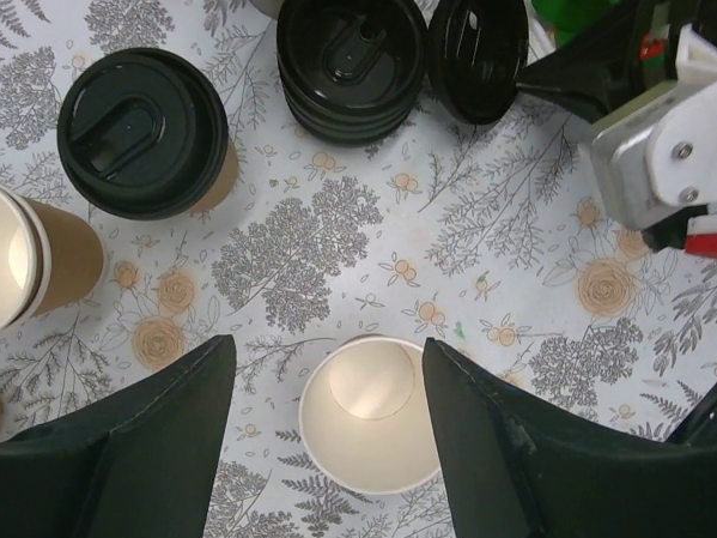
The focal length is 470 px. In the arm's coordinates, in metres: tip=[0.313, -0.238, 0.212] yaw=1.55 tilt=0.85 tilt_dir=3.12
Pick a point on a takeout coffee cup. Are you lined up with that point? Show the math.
Takeout coffee cup: at (32, 258)
Spot straight below the gripper: (333, 310)
Gap right in the image ≈ -0.154 m
Gap up in the image ≈ 0.034 m
Image right, in the arm's axes = (cos(yaw), sin(yaw)) = (cos(1.55), sin(1.55)) = (0.021, 1.000)
Image up, in the arm's axes = (-sin(yaw), cos(yaw)) = (-1.000, 0.021)
Move = gap right × image right + gap up × image up = -0.154 × (0.021, 1.000) + 0.034 × (-1.000, 0.021) = (-0.037, -0.153) m
New position = tip + move = (0.313, -0.238) + (-0.037, -0.153) = (0.276, -0.391) m
Length of the move = √((-0.037)² + (-0.153)²) = 0.157 m
Lined up (within 0.02 m)? 0.157 ≥ 0.02, so no
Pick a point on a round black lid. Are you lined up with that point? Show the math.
Round black lid: at (479, 36)
Spot straight below the gripper: (333, 310)
Gap right in the image ≈ 0.096 m
Gap up in the image ≈ 0.183 m
Image right, in the arm's axes = (cos(yaw), sin(yaw)) = (cos(1.55), sin(1.55)) = (0.021, 1.000)
Image up, in the arm's axes = (-sin(yaw), cos(yaw)) = (-1.000, 0.021)
Move = gap right × image right + gap up × image up = 0.096 × (0.021, 1.000) + 0.183 × (-1.000, 0.021) = (-0.181, 0.100) m
New position = tip + move = (0.313, -0.238) + (-0.181, 0.100) = (0.132, -0.138) m
Length of the move = √((-0.181)² + 0.100²) = 0.207 m
Lined up (within 0.02 m)? 0.207 ≥ 0.02, so no
